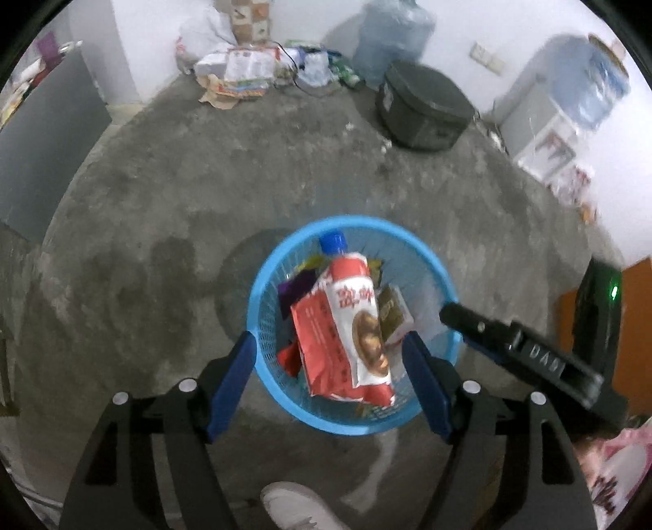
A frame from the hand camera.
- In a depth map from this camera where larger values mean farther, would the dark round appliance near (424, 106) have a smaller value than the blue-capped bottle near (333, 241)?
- no
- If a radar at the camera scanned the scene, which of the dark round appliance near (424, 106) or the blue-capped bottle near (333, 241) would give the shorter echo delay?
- the blue-capped bottle
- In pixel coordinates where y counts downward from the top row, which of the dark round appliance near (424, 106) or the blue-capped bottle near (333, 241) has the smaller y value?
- the dark round appliance
